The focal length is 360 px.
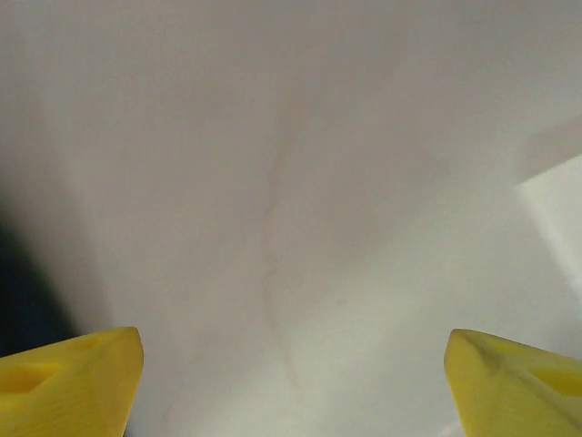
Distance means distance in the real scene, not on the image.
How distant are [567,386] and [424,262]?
0.095 meters

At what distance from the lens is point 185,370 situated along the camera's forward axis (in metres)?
0.225

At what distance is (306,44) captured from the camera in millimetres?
177

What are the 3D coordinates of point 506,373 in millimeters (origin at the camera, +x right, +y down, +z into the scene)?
(43, 31, 70)

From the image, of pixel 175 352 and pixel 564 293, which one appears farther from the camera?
pixel 175 352

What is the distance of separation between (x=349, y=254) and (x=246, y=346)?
8.3 centimetres

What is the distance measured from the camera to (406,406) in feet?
0.570

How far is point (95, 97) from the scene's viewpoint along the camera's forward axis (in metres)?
0.232

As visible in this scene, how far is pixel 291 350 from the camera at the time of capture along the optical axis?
0.195 metres

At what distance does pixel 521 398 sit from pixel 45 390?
0.086m

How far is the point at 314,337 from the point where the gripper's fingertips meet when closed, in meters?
0.100

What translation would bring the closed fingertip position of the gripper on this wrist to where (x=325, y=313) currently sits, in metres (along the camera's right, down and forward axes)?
(0.017, 0.016, 0.092)

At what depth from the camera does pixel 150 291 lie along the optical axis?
0.230m

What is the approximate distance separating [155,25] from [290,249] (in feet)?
0.507

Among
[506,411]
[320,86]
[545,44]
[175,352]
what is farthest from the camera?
[175,352]

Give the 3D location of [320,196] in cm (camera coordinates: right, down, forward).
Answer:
(1.6, -1.1, 18.1)

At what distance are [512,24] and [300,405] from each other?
0.680 ft

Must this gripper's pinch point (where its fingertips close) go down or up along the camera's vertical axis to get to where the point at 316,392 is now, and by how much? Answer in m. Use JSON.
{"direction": "down", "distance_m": 0.060}

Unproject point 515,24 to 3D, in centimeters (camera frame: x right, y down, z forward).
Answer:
(9.2, -7.9, 14.3)

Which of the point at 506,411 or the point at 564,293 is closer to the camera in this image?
the point at 506,411

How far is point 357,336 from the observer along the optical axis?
7.08 inches

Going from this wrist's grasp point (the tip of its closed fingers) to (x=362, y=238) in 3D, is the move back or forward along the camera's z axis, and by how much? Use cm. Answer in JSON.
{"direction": "forward", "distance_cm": 8.1}

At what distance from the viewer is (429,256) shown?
164mm

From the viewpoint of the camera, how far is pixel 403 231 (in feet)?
0.548

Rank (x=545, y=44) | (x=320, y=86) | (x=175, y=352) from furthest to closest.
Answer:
(x=175, y=352) → (x=320, y=86) → (x=545, y=44)

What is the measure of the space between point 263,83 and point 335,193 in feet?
0.228

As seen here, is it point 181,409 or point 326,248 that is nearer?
point 326,248
